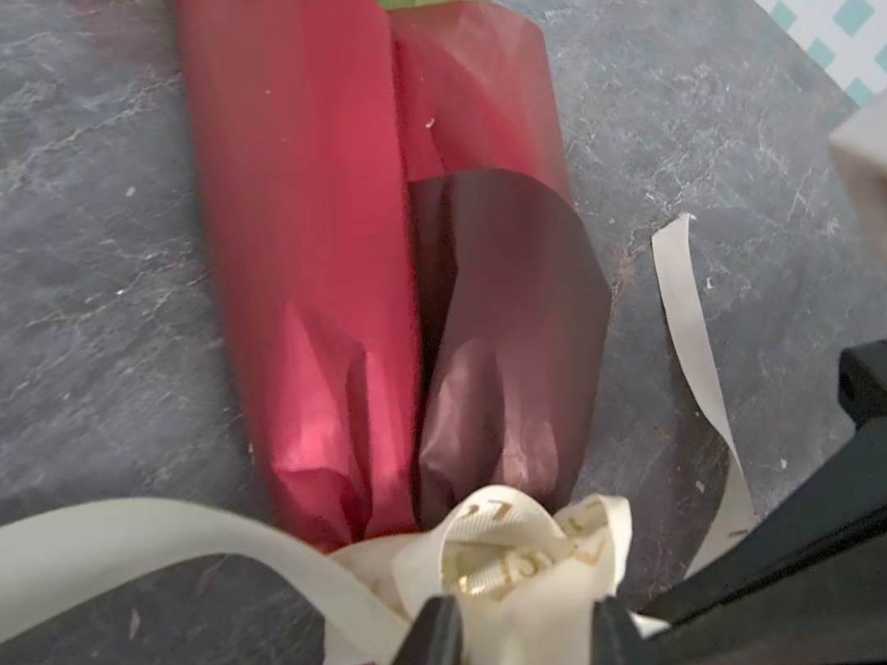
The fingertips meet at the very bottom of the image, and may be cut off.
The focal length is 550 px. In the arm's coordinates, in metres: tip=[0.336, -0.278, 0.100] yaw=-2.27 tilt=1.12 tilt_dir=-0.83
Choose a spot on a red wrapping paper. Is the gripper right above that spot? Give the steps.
Red wrapping paper: at (416, 295)
Going straight down, the gripper lands at: (518, 633)
Offset right in the image ≈ -0.022 m
Offset up in the image ≈ 0.087 m
Image right, in the arm's axes = (cos(yaw), sin(yaw)) = (cos(-2.27), sin(-2.27)) = (-0.644, -0.765)
Image up, in the arm's axes = (-sin(yaw), cos(yaw)) = (0.765, -0.644)
Move = offset right × image right + offset up × image up = -0.022 × (-0.644, -0.765) + 0.087 × (0.765, -0.644) = (0.081, -0.039) m
Target = tip + move = (0.336, -0.278) + (0.081, -0.039) = (0.417, -0.317) m
Distance to move = √(0.081² + (-0.039)²) = 0.090 m
Lined up (within 0.02 m)? 0.090 ≥ 0.02, so no
